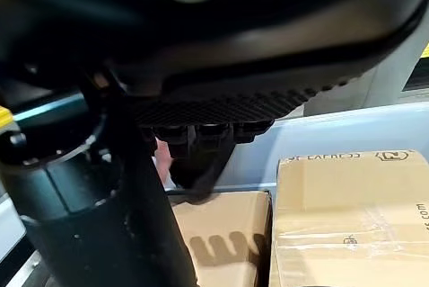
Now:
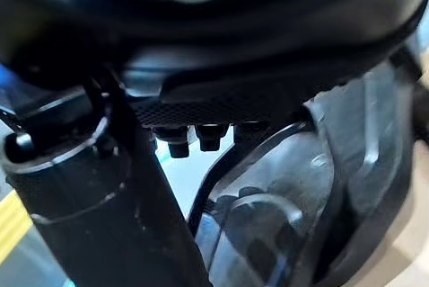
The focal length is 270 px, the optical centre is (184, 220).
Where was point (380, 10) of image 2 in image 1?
on the gripper
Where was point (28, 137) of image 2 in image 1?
on the gripper
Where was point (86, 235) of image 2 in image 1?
on the gripper
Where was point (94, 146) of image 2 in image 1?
on the gripper
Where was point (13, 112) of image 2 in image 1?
on the gripper
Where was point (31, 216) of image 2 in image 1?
on the gripper
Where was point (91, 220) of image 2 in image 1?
on the gripper
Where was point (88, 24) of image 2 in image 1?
on the gripper
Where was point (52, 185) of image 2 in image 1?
on the gripper
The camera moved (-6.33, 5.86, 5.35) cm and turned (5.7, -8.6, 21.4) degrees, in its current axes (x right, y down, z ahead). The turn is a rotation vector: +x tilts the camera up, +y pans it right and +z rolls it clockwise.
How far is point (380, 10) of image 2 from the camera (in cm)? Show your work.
In image 1: it moves with the camera, so can't triangulate
Depth by eye ≈ 4.5 cm
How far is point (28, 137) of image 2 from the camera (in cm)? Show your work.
In image 1: it moves with the camera, so can't triangulate
Depth by eye ≈ 5.2 cm
